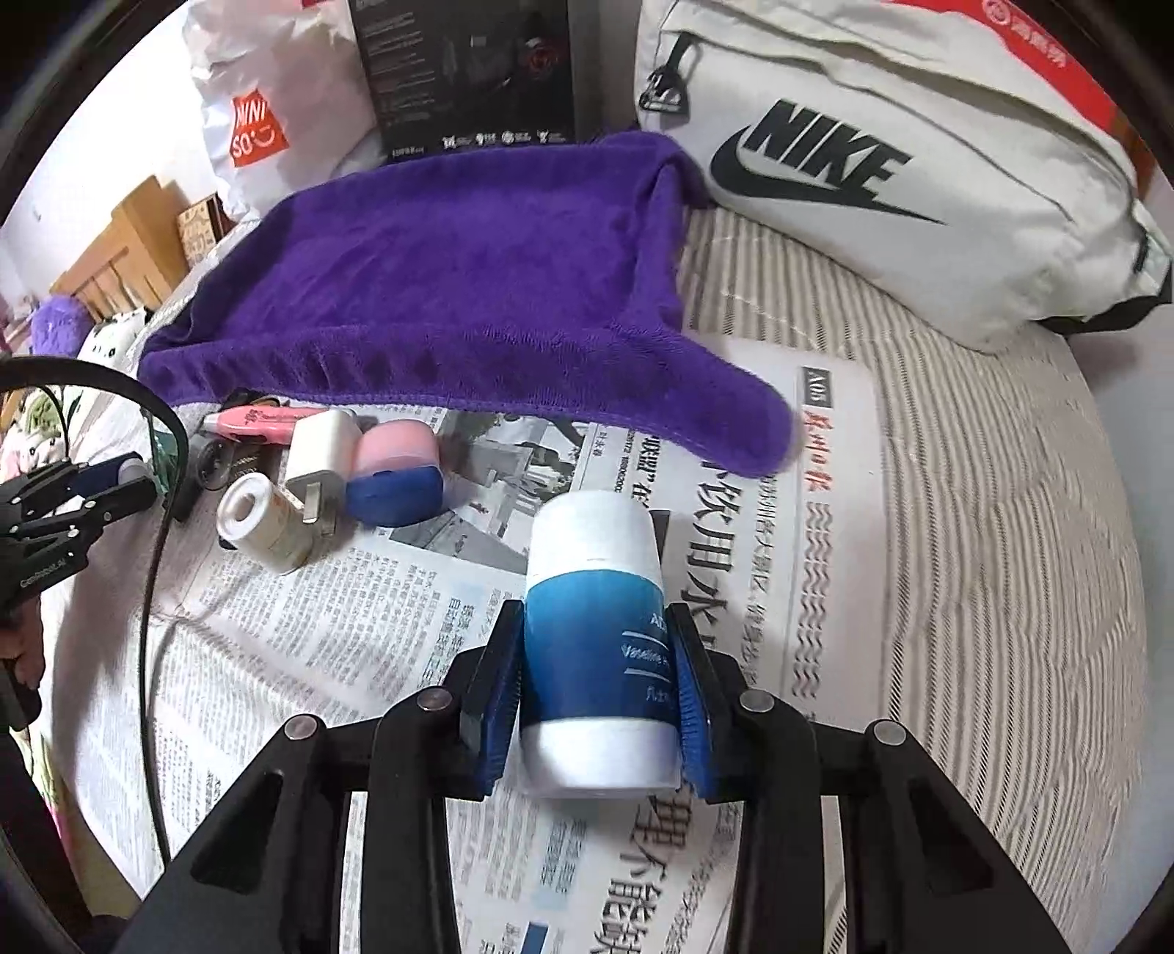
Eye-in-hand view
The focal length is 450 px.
How far is the pink highlighter at (242,422) away from the blue-and-white Vaseline bottle at (601,717) (inches)? Reply in plain English. As the crow flies, the pink highlighter at (242,422) to the blue-and-white Vaseline bottle at (601,717) is 8 inches.
Give me the range from the camera to the blue-and-white Vaseline bottle. In inches, please. Reply in plain English. The distance between the lens and the blue-and-white Vaseline bottle is 3 inches.
I need to know which is nearer the camera, the white roll at (258,518) or the pink highlighter at (242,422). Reply in plain English. Of the white roll at (258,518) and the pink highlighter at (242,422), the one in front from the camera's view is the white roll.
